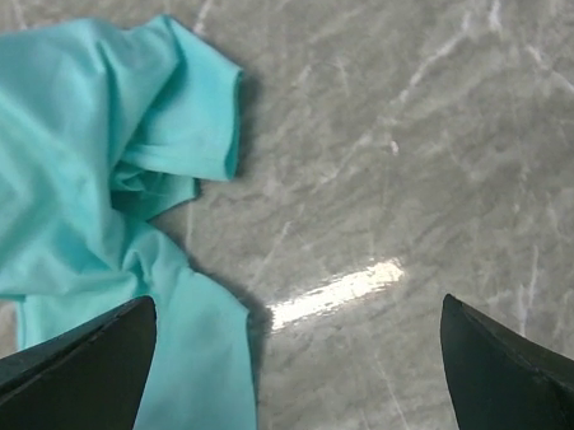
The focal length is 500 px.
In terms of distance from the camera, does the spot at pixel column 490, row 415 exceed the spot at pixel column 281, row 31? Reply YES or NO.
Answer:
NO
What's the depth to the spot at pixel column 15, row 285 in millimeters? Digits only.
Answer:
375
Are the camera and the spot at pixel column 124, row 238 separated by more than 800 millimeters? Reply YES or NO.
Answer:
NO
